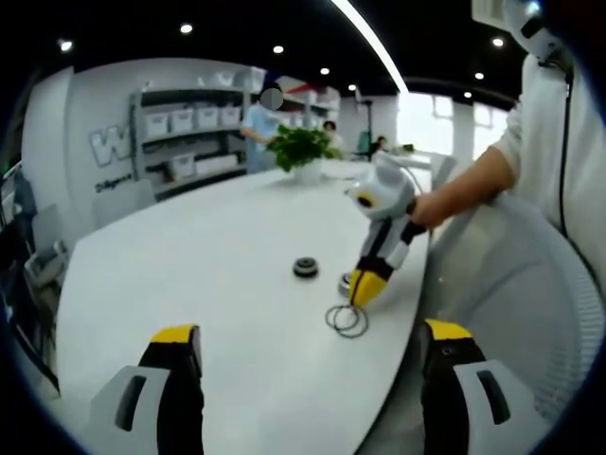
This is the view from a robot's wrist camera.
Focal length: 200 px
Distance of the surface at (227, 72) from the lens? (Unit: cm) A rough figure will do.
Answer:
Around 179 centimeters
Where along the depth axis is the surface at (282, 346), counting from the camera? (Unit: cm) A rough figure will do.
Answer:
Around 21 centimeters
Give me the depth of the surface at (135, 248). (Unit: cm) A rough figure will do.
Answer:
Around 43 centimeters
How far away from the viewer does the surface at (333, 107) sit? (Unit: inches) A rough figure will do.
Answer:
Around 161 inches
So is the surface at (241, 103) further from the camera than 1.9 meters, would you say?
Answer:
Yes
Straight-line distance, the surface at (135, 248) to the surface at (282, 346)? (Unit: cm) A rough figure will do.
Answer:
Around 52 centimeters
